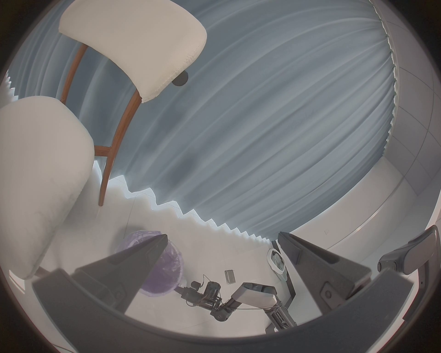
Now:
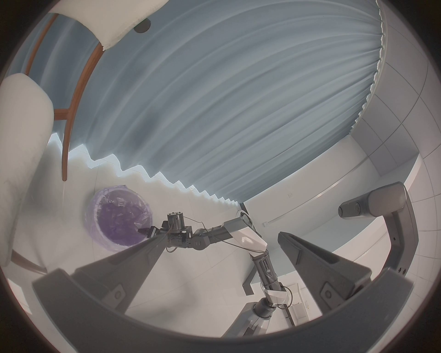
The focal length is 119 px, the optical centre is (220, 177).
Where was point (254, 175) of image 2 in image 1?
[288, 213]
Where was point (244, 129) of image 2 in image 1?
[279, 168]
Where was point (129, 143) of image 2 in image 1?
[166, 180]
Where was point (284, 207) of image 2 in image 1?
[320, 245]
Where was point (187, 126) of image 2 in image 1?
[222, 167]
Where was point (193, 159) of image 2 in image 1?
[227, 198]
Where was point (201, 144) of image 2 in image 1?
[236, 184]
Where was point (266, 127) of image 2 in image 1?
[301, 164]
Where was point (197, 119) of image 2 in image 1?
[232, 160]
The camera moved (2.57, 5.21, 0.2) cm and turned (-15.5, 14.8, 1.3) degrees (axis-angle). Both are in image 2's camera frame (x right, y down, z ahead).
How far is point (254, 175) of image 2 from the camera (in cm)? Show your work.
Match in image 1: (288, 213)
Lens distortion: too large to triangulate
Depth by eye ≈ 147.5 cm
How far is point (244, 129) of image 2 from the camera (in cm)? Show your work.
Match in image 1: (279, 168)
Lens distortion: small
Corrected for the turn = (279, 168) rotated by (15.5, -14.8, -1.3) degrees = (246, 135)
Parallax in y = 135 - 129 = 6 px, too small to triangulate
Depth by eye ≈ 74.9 cm
